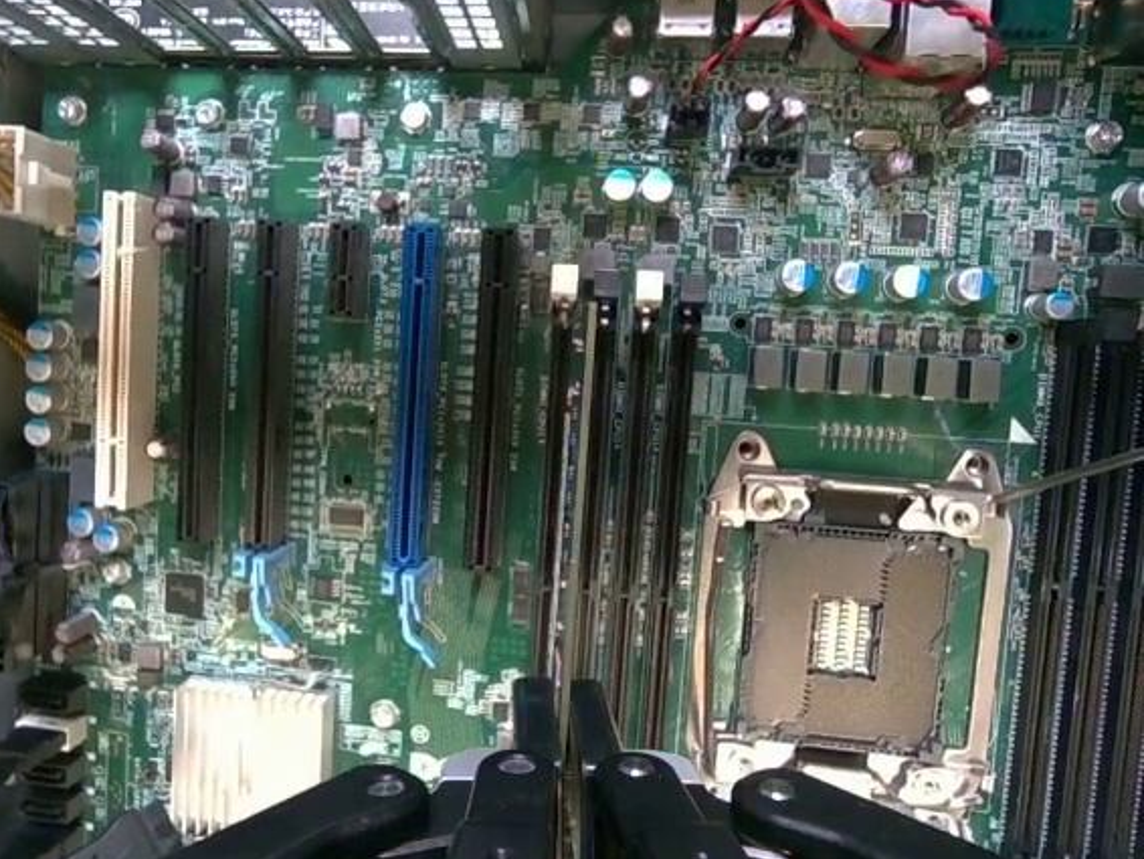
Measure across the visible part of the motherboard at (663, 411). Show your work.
True size ≈ 28.0 cm
Edge pixels: (33, 411), (1094, 411)
Apparent size = 1094 - 33 = 1061 px
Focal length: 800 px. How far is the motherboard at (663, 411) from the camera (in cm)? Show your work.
Depth = focal length × true size / apparent size = 800 × 28.0 / 1061 = 21.1 cm
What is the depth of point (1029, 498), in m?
0.200
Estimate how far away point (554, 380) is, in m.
0.211
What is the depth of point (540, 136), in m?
0.211
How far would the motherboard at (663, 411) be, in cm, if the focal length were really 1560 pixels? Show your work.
Depth = focal length × true size / apparent size = 1560 × 28.0 / 1061 = 41.2 cm
